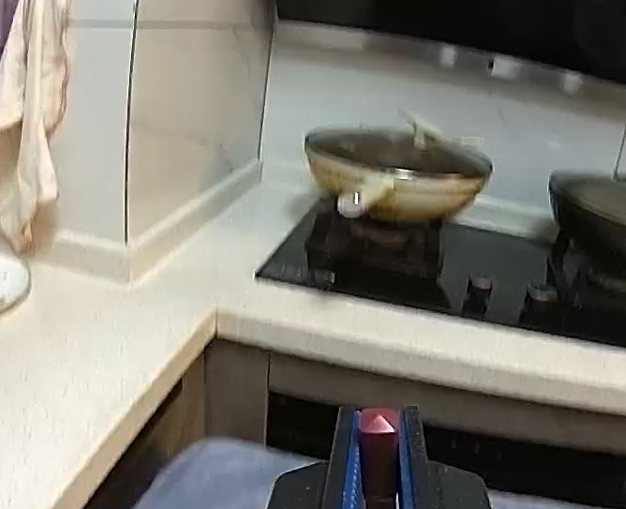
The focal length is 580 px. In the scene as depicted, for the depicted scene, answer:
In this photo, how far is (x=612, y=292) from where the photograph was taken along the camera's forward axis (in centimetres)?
91.6

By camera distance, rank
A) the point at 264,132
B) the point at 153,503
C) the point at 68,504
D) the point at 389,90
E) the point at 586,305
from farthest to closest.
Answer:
1. the point at 264,132
2. the point at 389,90
3. the point at 586,305
4. the point at 153,503
5. the point at 68,504

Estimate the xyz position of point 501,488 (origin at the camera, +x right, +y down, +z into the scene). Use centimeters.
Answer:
(28.5, 36.2, 80.2)

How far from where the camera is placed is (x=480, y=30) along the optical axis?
1.03m

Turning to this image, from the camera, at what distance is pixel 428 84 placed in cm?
117.8

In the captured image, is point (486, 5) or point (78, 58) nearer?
point (78, 58)

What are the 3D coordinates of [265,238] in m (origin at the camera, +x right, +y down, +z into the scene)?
(-0.084, -0.028, 1.021)

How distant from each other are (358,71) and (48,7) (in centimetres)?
70.6

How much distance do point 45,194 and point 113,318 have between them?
196 millimetres

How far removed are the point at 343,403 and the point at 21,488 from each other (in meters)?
0.48

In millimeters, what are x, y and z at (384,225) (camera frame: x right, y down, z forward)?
(125, -51, 1006)

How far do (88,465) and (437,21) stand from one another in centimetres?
96.2

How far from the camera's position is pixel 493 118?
1.17 m

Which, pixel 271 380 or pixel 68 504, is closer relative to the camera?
pixel 68 504

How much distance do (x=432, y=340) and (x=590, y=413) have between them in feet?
0.83

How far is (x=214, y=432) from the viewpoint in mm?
886

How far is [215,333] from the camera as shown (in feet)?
2.59

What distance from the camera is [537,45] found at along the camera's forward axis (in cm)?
100.8

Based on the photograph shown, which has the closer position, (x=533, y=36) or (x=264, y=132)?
(x=533, y=36)

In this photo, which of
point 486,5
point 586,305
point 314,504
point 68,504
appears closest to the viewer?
point 314,504

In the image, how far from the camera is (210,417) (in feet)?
2.87

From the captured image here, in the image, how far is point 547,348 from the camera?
76.3 cm

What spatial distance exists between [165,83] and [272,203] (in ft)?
1.47
